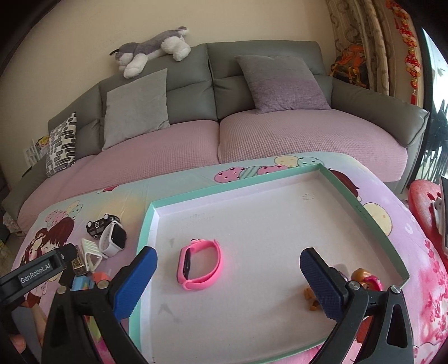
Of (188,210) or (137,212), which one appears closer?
(188,210)

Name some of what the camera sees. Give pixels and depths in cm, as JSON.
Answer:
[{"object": "sofa", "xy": [280, 134], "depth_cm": 46.8}, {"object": "teal-rimmed tray", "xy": [361, 213], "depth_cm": 17.8}, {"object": "pink watch", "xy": [200, 264], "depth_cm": 19.4}]

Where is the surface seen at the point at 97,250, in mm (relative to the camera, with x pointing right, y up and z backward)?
(-202, -83, -204)

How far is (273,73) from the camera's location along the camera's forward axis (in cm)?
65.8

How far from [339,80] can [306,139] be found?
0.888 m

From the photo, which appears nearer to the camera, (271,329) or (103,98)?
(271,329)

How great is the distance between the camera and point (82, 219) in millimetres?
303

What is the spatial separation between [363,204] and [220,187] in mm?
231

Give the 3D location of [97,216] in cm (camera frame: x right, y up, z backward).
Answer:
(-28.9, -4.1, -30.4)

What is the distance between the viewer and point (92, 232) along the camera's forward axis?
0.240 meters

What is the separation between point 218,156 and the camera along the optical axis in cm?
50.7

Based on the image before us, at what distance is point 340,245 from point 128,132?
36.13 inches

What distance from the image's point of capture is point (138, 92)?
70.2 cm

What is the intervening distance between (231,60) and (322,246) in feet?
3.380

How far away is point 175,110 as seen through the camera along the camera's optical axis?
808 millimetres

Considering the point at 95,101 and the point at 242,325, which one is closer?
the point at 242,325

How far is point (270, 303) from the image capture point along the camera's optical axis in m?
0.146

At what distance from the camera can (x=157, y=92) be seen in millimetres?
723
